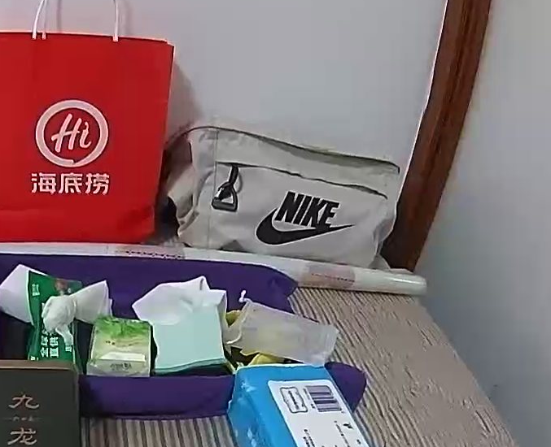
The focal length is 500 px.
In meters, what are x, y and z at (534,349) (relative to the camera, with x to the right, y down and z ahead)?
(0.408, 0.153, 0.681)

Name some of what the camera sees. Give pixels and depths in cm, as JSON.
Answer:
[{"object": "pale green tissue pack", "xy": [188, 331], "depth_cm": 45.3}, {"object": "green wipes pack", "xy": [52, 314], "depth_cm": 40.1}, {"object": "red paper bag", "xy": [72, 140], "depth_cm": 55.7}, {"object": "paper roll", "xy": [357, 274], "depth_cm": 71.0}, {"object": "small green tissue pack", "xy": [121, 347], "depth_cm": 42.2}, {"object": "purple cloth tray", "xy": [154, 396], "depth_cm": 38.1}]

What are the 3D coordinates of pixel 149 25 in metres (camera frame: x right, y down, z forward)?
(-0.152, -0.285, 0.651)

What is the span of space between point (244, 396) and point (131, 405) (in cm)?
9.4

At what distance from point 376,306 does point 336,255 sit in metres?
0.09

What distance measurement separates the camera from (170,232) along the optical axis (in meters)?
0.72

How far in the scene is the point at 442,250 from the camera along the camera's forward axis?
895 mm

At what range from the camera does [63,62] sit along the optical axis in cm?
51.7

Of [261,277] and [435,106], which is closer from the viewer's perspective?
[261,277]

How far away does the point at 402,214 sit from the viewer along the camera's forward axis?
942mm

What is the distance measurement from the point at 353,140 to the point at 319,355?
0.50m

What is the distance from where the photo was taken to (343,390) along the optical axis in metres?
0.46

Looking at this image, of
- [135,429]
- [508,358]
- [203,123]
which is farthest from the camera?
[508,358]

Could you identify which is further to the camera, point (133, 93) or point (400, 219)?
point (400, 219)

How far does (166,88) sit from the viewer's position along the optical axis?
58.0 centimetres

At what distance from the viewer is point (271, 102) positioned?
30.44 inches

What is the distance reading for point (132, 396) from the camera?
0.37 metres

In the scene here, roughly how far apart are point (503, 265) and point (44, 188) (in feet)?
2.25
